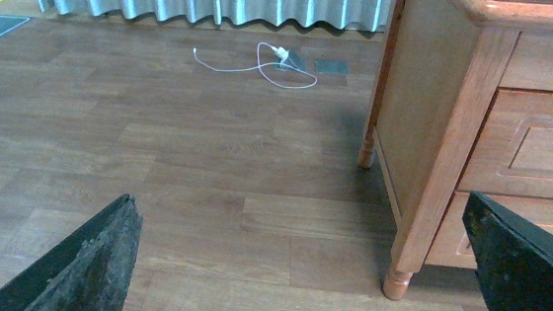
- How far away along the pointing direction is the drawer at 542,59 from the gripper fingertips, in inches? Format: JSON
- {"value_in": 12.3}
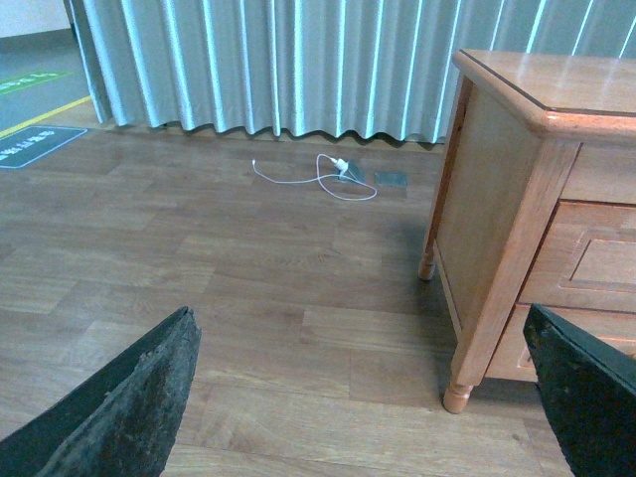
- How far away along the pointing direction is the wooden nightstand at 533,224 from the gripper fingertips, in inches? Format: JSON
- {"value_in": 12.6}
